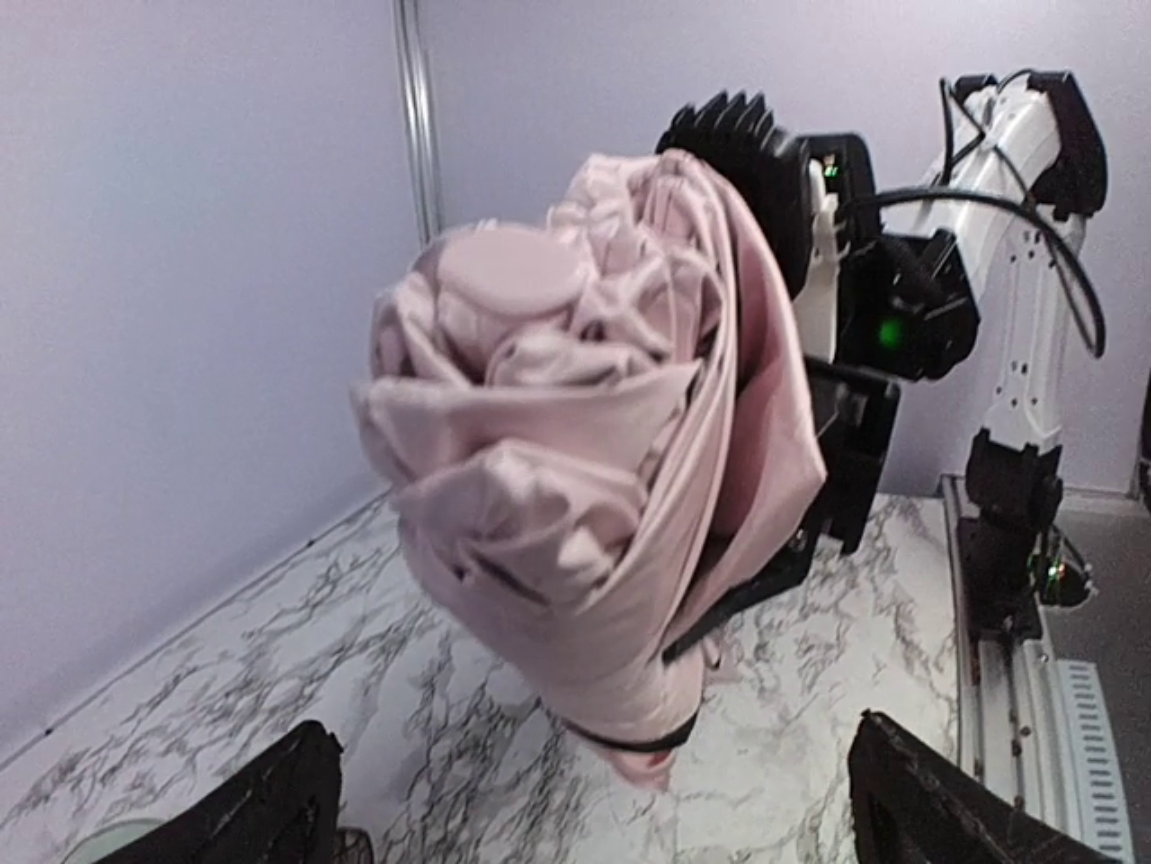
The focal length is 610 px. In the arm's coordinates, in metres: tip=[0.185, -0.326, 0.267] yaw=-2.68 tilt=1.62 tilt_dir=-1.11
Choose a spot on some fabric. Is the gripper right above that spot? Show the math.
Fabric: at (585, 404)
Where the gripper would land: (592, 759)
Offset right in the picture ≈ 0.004 m
Offset up in the picture ≈ 0.005 m
Picture right, in the arm's axes = (cos(yaw), sin(yaw)) = (cos(-2.68), sin(-2.68)) = (-0.895, -0.445)
Picture up, in the arm's axes = (-sin(yaw), cos(yaw)) = (0.445, -0.895)
Move = offset right × picture right + offset up × picture up = 0.004 × (-0.895, -0.445) + 0.005 × (0.445, -0.895) = (-0.001, -0.006) m
New position = tip + move = (0.185, -0.326) + (-0.001, -0.006) = (0.184, -0.332) m
Length of the move = √((-0.001)² + (-0.006)²) = 0.006 m
Lined up (within 0.02 m)? 0.006 < 0.02, so yes
